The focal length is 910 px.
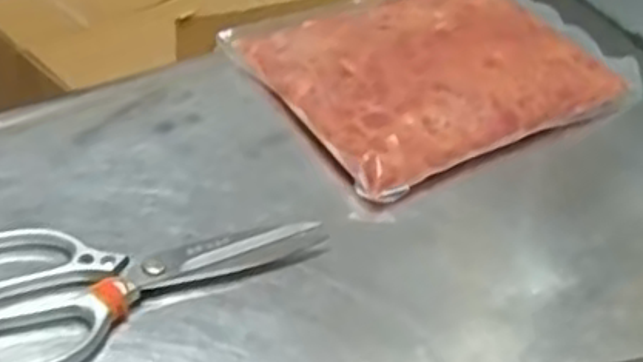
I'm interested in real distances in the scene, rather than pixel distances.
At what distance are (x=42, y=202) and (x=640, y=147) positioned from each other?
1.364 feet

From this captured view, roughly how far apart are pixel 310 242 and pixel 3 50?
1.053 metres

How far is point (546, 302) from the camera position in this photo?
21.30 inches

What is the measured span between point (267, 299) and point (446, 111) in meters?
0.192

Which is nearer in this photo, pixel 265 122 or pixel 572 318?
pixel 572 318

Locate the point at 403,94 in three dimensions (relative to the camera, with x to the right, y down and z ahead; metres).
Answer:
(0.057, -0.060, 0.628)

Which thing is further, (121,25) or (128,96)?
(121,25)

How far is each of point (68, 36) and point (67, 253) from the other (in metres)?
1.021

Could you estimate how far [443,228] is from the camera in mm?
592

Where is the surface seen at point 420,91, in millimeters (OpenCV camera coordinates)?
(69, -63, 634)

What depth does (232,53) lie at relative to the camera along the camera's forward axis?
677mm

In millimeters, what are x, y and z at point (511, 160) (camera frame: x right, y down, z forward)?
(135, -14, 647)

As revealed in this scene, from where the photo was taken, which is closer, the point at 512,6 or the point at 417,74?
the point at 417,74

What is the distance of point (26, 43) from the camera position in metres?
1.445

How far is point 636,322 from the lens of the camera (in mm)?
539

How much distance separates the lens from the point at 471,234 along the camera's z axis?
589mm

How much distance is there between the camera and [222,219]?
0.572 meters

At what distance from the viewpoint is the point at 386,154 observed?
59.2 cm

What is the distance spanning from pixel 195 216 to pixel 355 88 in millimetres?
150

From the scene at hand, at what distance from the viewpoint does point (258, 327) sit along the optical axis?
512 mm

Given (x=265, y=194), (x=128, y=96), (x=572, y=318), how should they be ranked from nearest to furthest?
(x=572, y=318) < (x=265, y=194) < (x=128, y=96)

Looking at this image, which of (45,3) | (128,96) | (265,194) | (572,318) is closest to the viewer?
(572,318)

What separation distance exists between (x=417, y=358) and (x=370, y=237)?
103mm
